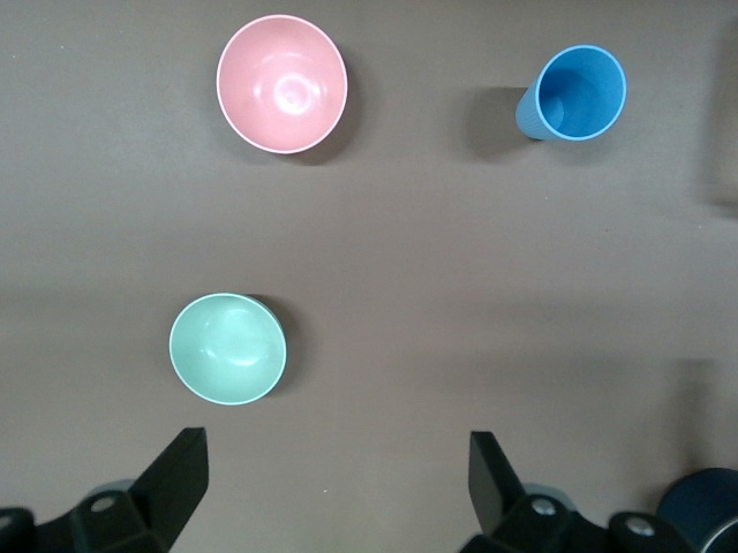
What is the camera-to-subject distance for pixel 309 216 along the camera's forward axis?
538mm

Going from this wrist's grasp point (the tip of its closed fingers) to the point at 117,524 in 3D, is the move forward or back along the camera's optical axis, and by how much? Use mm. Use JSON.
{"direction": "back", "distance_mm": 66}

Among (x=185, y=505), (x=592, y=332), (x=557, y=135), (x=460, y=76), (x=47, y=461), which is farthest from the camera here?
(x=47, y=461)

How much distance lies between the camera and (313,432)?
590mm

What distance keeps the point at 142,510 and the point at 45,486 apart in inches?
26.54

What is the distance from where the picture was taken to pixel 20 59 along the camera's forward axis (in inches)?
20.04

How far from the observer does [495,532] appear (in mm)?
96

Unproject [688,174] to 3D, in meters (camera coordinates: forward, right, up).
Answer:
(0.522, 0.375, 0.123)

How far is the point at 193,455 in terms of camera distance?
0.453ft

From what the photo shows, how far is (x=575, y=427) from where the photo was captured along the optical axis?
1.910 ft

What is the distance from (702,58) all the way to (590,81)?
16.7cm

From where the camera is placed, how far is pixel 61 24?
0.502m

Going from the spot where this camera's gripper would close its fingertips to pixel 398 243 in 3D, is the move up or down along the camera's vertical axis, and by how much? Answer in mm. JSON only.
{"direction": "up", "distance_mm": 102}

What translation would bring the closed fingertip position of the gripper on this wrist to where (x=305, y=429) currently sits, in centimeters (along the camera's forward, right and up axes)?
(42.5, -7.8, -14.0)

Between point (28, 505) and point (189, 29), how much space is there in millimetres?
666

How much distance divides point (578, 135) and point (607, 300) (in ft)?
0.706

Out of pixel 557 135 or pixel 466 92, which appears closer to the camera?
pixel 557 135

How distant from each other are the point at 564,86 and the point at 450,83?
12.4 cm

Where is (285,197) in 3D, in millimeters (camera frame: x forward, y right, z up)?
(534, -104, 97)

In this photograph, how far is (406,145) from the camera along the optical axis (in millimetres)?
521

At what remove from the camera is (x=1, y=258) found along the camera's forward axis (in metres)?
0.552

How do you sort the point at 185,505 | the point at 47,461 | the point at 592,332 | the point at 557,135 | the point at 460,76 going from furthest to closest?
the point at 47,461 > the point at 592,332 > the point at 460,76 > the point at 557,135 > the point at 185,505

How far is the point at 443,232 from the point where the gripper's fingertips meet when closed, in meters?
0.404

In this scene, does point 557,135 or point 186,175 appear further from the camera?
point 186,175

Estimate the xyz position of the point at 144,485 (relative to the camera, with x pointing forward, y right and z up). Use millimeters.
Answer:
(114, -59, -54)

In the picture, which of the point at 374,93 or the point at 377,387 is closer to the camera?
the point at 374,93

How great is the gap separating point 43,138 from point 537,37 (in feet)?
1.927
